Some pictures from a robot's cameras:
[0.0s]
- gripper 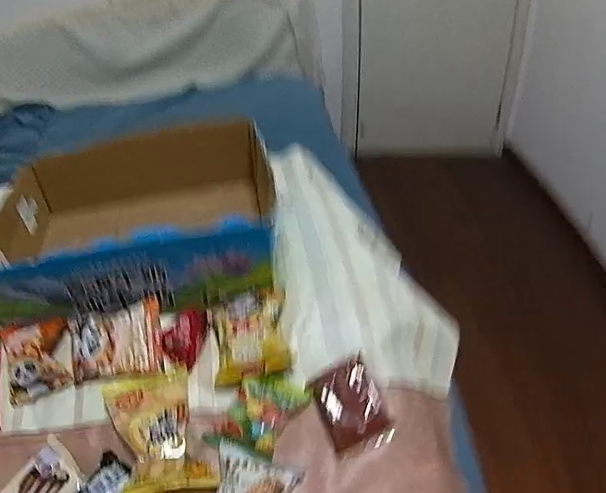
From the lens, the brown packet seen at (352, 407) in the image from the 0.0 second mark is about 1.4 feet away.
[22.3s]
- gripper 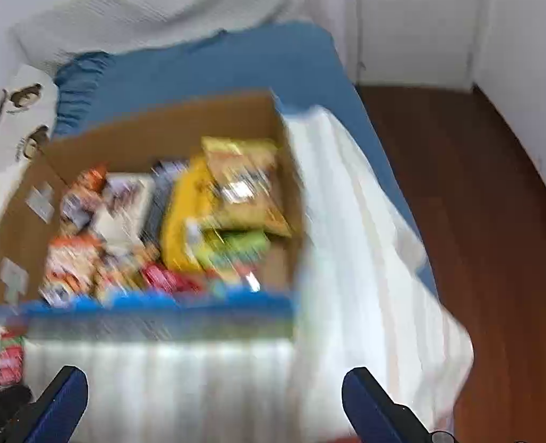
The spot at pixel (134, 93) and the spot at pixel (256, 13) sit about 2.2 feet from each other.
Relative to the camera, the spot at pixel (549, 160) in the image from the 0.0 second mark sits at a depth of 6.5 feet.
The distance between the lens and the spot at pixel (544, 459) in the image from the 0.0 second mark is 3.8 feet.
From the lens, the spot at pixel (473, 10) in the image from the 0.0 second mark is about 5.9 feet away.
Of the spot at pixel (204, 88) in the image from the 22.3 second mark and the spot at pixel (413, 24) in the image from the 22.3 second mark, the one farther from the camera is the spot at pixel (413, 24) in the image from the 22.3 second mark.
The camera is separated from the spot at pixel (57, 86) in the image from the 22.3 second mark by 4.1 feet.
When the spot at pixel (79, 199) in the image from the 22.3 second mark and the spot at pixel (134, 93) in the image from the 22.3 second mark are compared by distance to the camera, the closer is the spot at pixel (79, 199) in the image from the 22.3 second mark.
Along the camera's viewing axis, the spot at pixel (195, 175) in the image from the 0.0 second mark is 2.1 feet out.
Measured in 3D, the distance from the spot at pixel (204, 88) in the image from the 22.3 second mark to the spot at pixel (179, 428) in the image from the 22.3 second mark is 3.6 feet.
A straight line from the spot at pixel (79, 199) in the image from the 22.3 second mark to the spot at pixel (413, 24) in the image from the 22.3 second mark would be 6.0 feet long.
